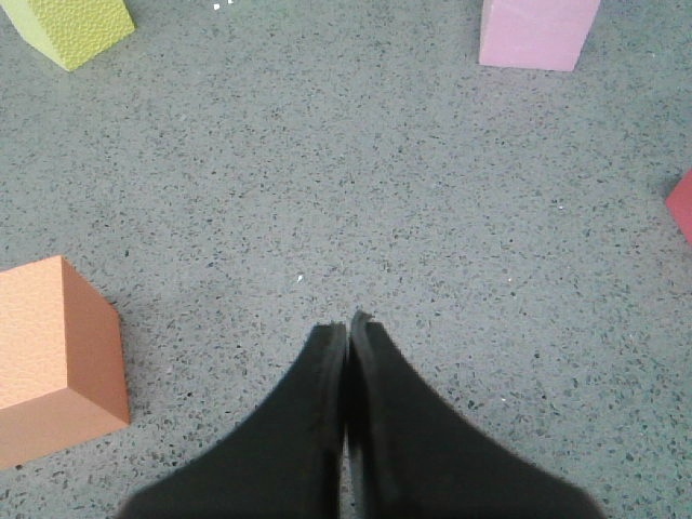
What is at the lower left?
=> It is an orange cube.
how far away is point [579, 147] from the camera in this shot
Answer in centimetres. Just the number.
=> 32.4
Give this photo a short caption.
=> Colourful cubes around a dark gripper
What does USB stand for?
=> Universal Serial Bus
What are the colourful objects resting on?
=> A speckled grey surface
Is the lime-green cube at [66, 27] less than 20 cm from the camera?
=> nope
